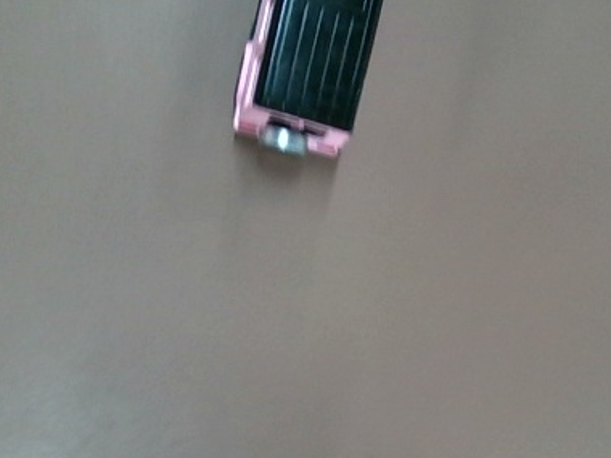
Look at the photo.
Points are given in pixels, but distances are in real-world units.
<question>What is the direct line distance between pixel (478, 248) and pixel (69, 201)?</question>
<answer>I'd say 0.202 metres.</answer>
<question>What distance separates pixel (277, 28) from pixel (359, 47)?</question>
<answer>That's roughly 0.035 metres.</answer>
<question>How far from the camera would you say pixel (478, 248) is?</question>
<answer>0.328 metres or so.</answer>
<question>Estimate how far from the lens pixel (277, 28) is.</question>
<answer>0.257 metres, roughly.</answer>
